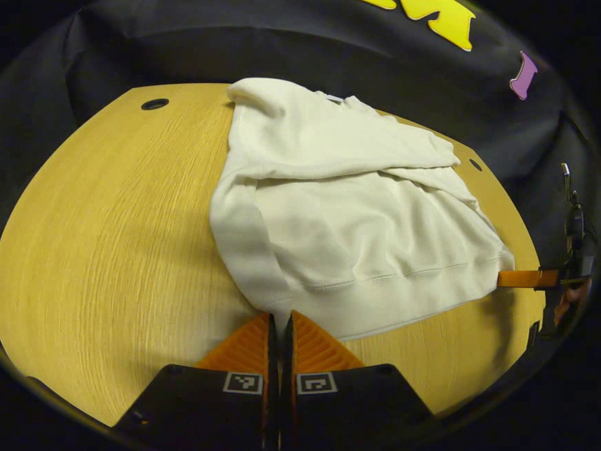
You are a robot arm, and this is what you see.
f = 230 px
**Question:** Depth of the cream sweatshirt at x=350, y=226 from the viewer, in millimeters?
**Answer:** 194

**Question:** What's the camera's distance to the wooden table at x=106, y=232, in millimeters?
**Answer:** 137

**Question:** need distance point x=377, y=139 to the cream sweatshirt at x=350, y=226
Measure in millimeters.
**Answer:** 197

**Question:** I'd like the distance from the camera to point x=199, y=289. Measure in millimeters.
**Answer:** 138

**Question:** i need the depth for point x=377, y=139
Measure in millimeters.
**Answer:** 301

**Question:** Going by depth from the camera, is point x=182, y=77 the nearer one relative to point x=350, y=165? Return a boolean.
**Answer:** false

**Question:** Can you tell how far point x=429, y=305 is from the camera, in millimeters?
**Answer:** 165

